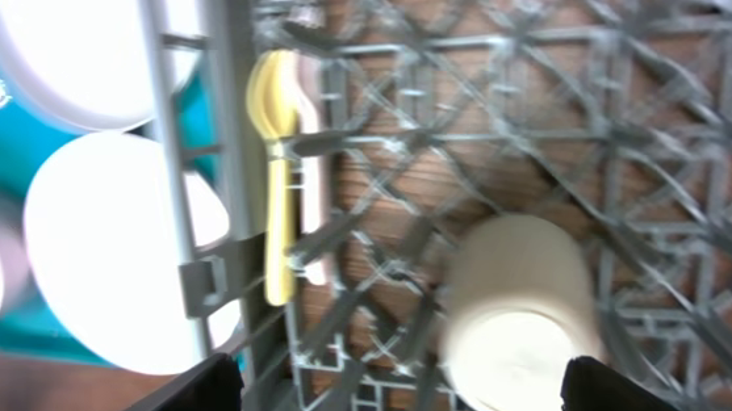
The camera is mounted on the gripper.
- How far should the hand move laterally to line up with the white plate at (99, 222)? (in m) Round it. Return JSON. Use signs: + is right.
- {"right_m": -0.24}
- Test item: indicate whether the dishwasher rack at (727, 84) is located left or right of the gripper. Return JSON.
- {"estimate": "right"}
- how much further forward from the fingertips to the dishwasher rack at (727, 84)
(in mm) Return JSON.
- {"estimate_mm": 152}
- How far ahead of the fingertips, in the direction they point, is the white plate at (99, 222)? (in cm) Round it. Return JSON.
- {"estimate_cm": 22}
